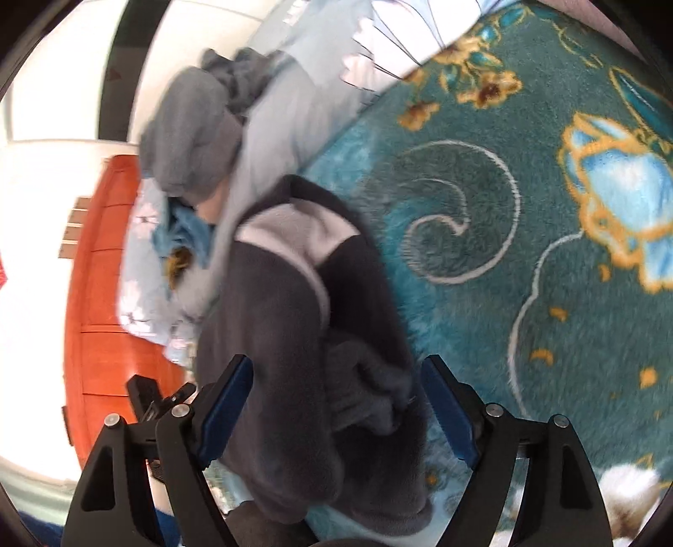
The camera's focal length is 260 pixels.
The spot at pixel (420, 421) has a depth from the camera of 122 millimeters.
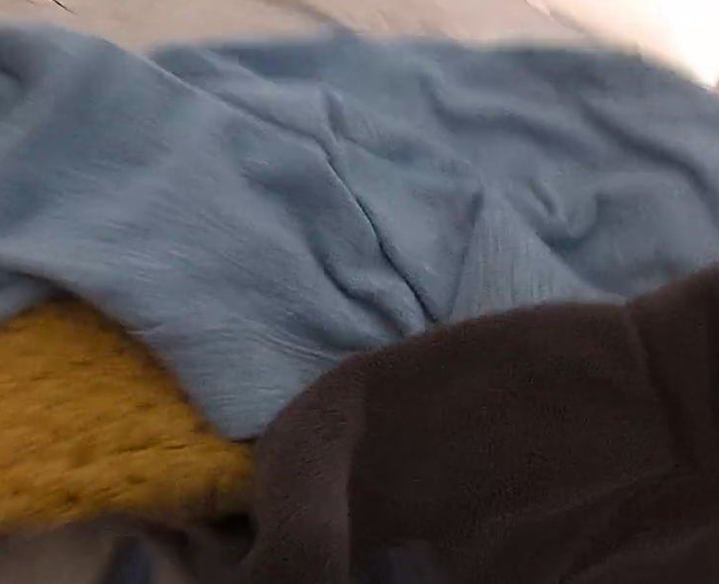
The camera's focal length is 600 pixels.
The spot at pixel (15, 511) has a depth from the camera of 117 millimeters.
